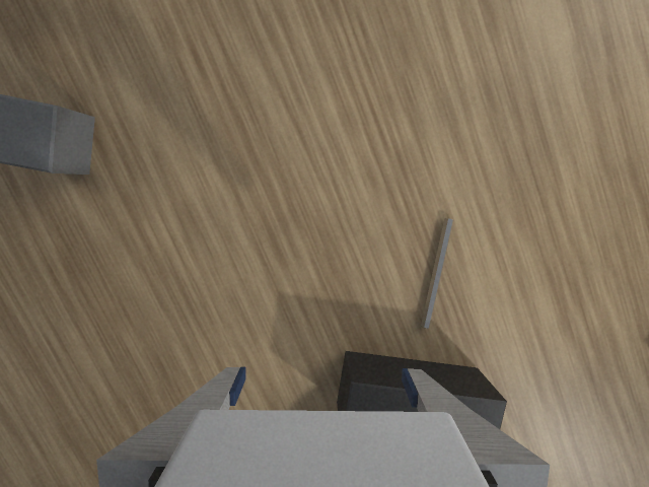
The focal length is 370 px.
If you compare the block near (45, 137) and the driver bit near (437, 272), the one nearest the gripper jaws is the driver bit.
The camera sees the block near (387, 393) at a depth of 21 cm.
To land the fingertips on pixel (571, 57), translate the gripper 15 cm to the right, 16 cm up and 8 cm forward.
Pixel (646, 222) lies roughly 23 cm from the fingertips.
